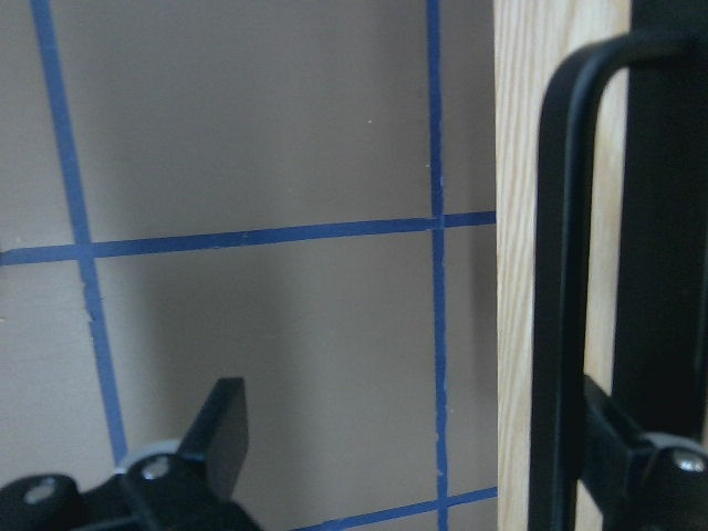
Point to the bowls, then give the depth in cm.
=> Not visible.
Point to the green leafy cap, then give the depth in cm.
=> Not in view.
Give me the range from the camera to the point at (127,191). [cm]
=> 35.1 centimetres.
Check whether the distance from the camera to the handle bar at (553,278) exceeds 7 centimetres. (Y/N)
=> Y.
